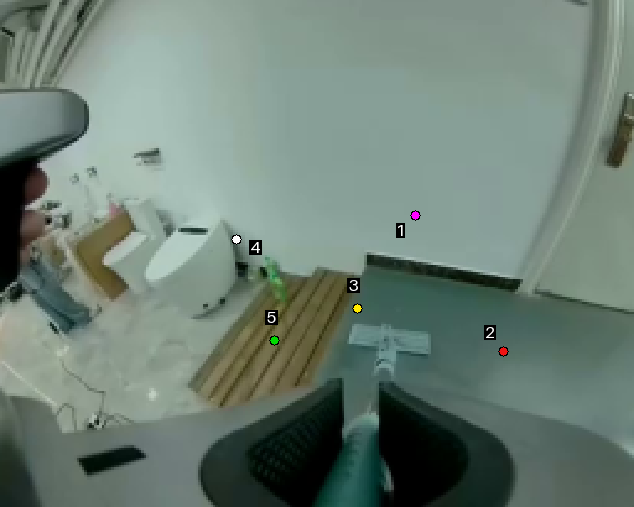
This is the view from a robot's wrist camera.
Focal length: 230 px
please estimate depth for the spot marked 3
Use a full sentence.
In camera coordinates, the spot marked 3 has a depth of 1.29 metres.

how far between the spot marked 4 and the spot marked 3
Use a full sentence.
The estimated distance from the spot marked 3 to the spot marked 4 is 1.30 metres.

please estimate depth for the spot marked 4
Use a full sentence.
The distance from the camera to the spot marked 4 is 2.06 metres.

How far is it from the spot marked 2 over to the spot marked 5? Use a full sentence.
The spot marked 2 and the spot marked 5 are 1.29 metres apart.

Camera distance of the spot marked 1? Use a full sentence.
From the lens, the spot marked 1 is about 1.23 metres away.

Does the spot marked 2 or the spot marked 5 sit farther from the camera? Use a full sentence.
Of the pair the spot marked 2 and the spot marked 5, the one farther out is the spot marked 5.

